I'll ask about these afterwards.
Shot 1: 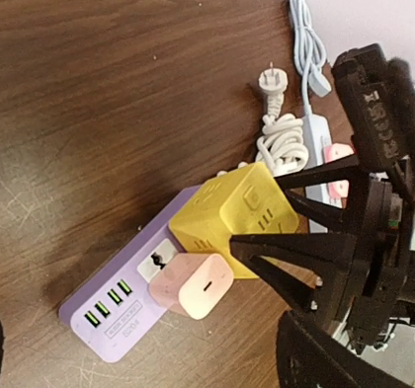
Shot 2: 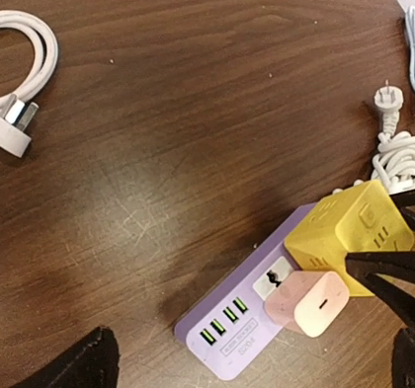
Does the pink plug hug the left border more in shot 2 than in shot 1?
No.

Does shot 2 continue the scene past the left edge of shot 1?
Yes.

